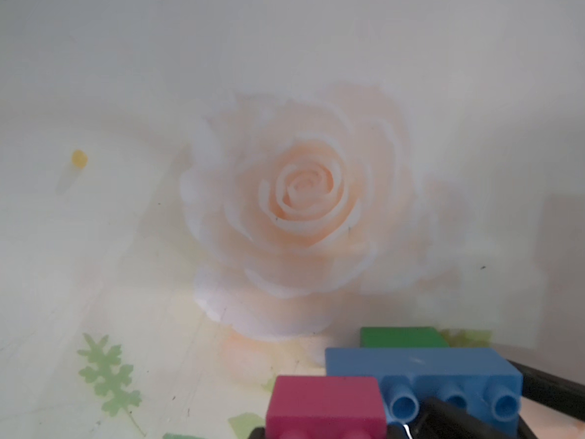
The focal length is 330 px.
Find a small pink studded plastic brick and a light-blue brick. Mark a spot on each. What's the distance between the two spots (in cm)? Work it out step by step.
Small pink studded plastic brick: at (326, 421), depth ≈ 8.5 cm
Light-blue brick: at (471, 378), depth ≈ 11.0 cm
Difference in the image plane ≈ 4.8 cm
Depth difference = 11.0 - 8.5 = 2.5 cm
Total distance = √(difference in the image plane² + depth difference²) = √(4.8² + 2.5²) = 5.4 cm
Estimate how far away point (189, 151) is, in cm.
13.1
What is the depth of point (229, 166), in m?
0.133
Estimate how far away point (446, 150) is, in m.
0.135
